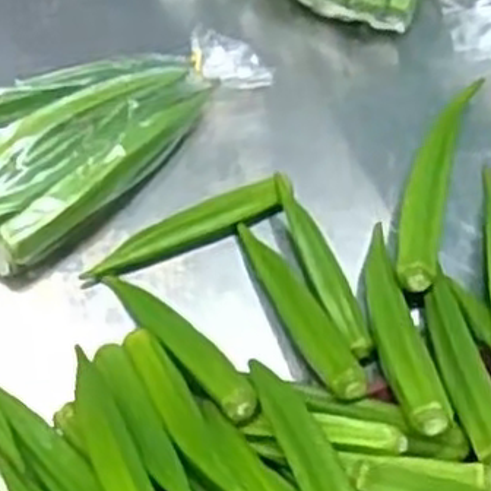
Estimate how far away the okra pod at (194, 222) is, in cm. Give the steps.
Endpoints: (80, 277), (282, 187)
True size ≈ 12.9 cm
Apparent size = sqrt((282 - 80)^2 + (277 - 187)^2) = 221 px
Focal length ≈ 990 px
Depth = focal length * true size / apparent size = 990 * 12.9 / 221 = 57.8 cm
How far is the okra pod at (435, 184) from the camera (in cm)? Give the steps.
Endpoints: (469, 85), (419, 292)
True size ≈ 12.6 cm
Apparent size = sqrt((469 - 419)^2 + (292 - 85)^2) = 213 px
Depth = focal length * true size / apparent size = 990 * 12.6 / 213 = 58.6 cm
